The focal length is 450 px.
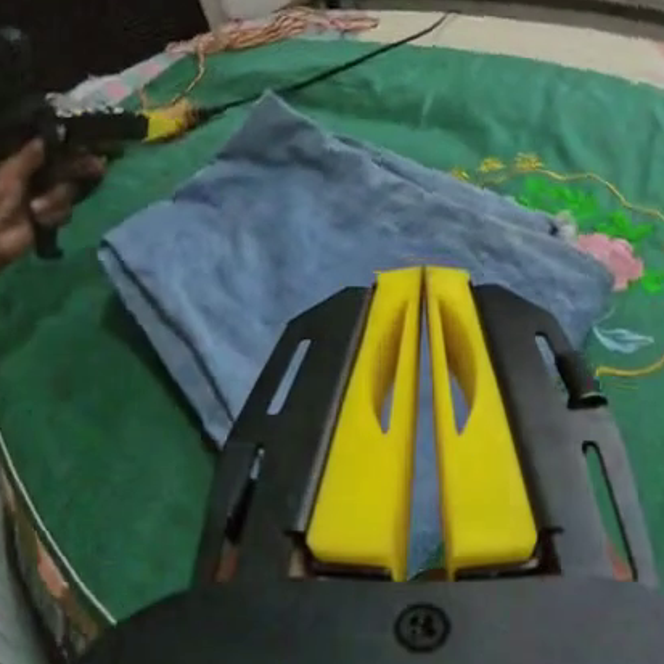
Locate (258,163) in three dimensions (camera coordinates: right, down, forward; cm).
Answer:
(-8.3, -17.4, 45.6)

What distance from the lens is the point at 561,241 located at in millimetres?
304

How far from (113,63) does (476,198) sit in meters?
1.259

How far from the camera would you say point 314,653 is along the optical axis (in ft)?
0.156

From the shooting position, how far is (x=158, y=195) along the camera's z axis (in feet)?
1.946

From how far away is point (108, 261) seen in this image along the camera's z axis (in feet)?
1.371

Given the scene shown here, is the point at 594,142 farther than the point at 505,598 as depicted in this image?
Yes

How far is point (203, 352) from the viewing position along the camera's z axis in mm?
354

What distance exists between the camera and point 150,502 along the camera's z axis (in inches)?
13.30

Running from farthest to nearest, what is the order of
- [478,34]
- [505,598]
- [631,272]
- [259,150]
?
1. [478,34]
2. [259,150]
3. [631,272]
4. [505,598]

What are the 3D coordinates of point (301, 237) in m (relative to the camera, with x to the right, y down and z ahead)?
(-0.029, -0.085, 0.406)

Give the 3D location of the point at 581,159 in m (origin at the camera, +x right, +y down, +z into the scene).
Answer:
(0.268, -0.187, 0.414)

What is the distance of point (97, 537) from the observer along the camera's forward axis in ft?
1.087

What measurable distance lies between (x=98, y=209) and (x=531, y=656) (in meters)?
0.712

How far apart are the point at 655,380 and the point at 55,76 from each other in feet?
4.755

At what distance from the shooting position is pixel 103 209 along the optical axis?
24.04 inches

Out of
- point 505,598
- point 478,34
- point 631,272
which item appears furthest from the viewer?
point 478,34

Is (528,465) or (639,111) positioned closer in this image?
(528,465)

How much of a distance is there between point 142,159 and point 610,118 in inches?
27.17

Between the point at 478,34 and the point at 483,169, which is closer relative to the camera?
the point at 483,169

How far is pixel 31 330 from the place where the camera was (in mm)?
498

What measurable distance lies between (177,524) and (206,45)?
1.016 metres

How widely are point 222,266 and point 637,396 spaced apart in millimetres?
362
